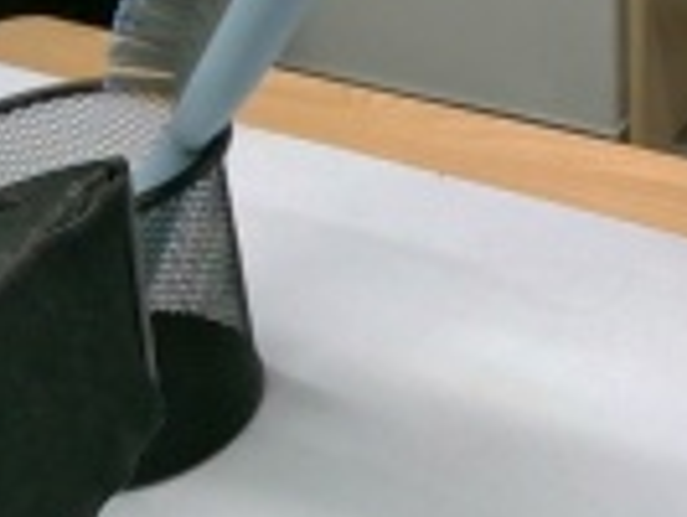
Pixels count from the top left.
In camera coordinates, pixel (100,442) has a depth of 9.2 cm.
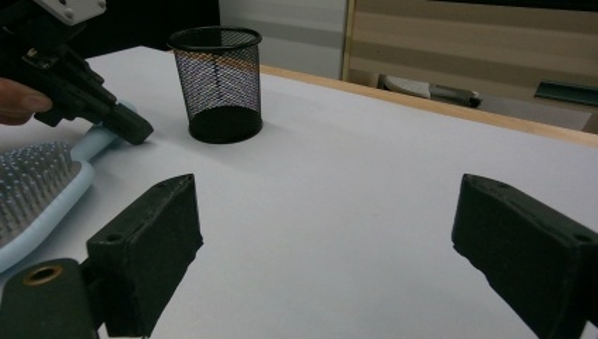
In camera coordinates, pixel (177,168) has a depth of 28.2 cm.
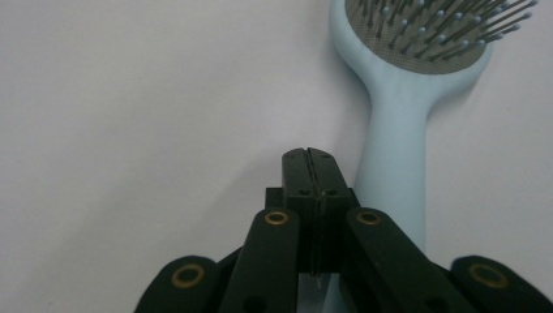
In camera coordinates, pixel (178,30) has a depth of 14.3 cm.
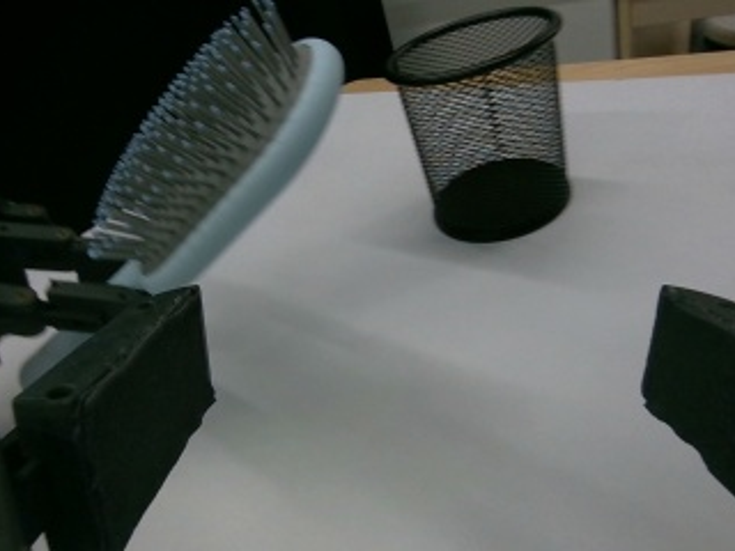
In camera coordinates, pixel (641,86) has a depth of 36.1 cm.
